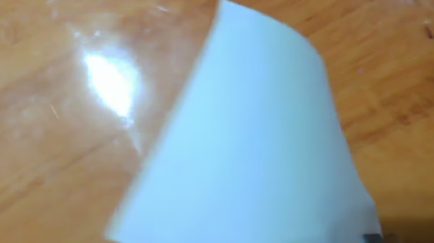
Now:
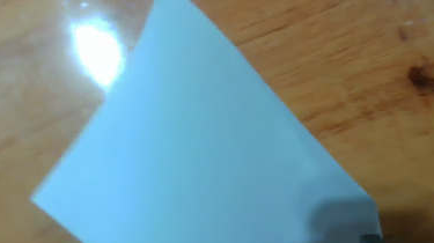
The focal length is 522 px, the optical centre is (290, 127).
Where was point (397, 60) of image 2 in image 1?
[426, 60]
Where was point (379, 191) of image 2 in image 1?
[422, 199]
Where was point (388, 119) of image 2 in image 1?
[423, 122]
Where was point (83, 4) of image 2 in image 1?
[97, 33]
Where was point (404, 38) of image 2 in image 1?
[430, 36]
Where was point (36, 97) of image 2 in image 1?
[57, 134]
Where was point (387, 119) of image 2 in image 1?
[421, 122]
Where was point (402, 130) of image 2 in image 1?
out of view
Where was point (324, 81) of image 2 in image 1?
[352, 89]
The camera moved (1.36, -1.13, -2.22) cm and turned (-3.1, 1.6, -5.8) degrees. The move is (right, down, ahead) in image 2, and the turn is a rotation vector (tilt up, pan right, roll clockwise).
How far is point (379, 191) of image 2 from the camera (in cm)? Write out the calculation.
In image 1: (422, 199)
Lens distortion: small
Without the rotation = (422, 199) rotated by (3.1, -1.6, 5.8) degrees = (399, 182)
Disparity in x = 399 - 379 = 20 px
Pixels from centre = 399 - 290 = 109 px
Depth = (focal length * move right - pixels from centre * move ahead) / disparity = (522 * 1.36 - 109 * (-2.22)) / 20 = (709.92 - (-241.98)) / 20 = 951.9 / 20 = 47.6 cm
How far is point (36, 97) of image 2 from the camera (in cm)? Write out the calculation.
In image 1: (57, 134)
Lens distortion: small
Without the rotation = (57, 134) rotated by (3.1, -1.6, 5.8) degrees = (41, 81)
Disparity in y = 81 - 97 = -16 px
Pixels from centre = 81 - 127 = -46 px
Depth = (focal length * move down - pixels from centre * move ahead) / disparity = (522 * (-1.13) - (-46) * (-2.22)) / (-16) = (-589.86 - 102.12) / (-16) = -691.98 / (-16) = 43.2 cm
